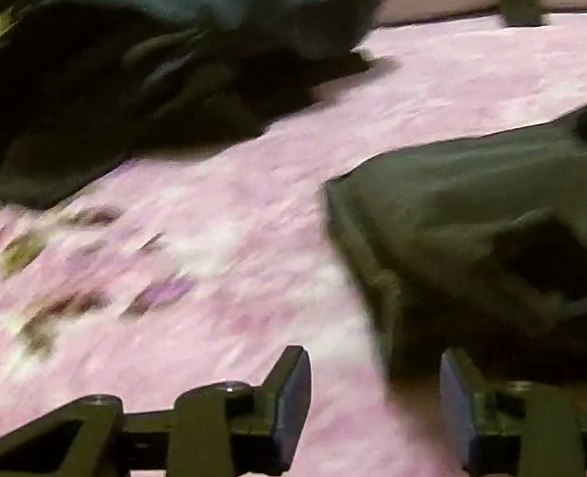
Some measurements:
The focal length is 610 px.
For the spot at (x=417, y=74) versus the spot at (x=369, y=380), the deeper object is the spot at (x=417, y=74).
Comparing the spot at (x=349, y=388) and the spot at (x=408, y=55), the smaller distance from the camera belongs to the spot at (x=349, y=388).
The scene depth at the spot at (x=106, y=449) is 3.3 inches.
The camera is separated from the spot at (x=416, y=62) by 31.0 inches.
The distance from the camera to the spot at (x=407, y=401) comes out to 10.0 inches.
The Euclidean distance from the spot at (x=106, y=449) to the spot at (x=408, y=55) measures 31.8 inches.
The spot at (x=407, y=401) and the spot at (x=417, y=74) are 22.3 inches apart.
